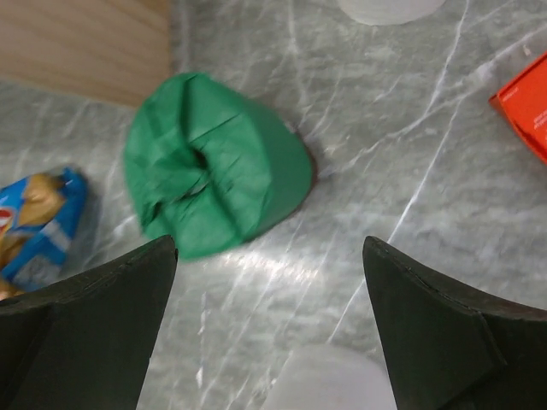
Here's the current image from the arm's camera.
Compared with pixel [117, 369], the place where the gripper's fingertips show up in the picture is higher.
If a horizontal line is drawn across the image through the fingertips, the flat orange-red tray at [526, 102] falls above it.
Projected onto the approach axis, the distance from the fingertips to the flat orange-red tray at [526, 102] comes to 5.0 inches.
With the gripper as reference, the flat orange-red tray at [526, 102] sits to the right.
